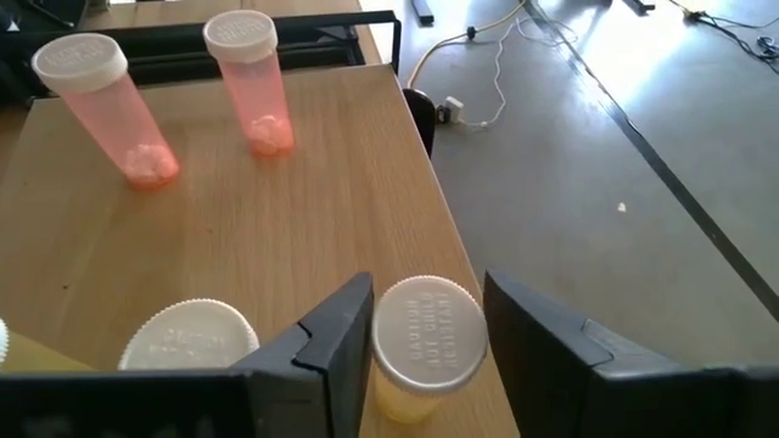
Prompt: Where, left or right, would the pink bottle @ column 79, row 62 be in a left-right mirrored copy of the picture?
Response: Right.

Prompt: Put a dot at the midpoint of the pink bottle @ column 79, row 62 and the yellow bottle @ column 429, row 338: is the pink bottle @ column 79, row 62 to the dot's right or left?
Response: Left.

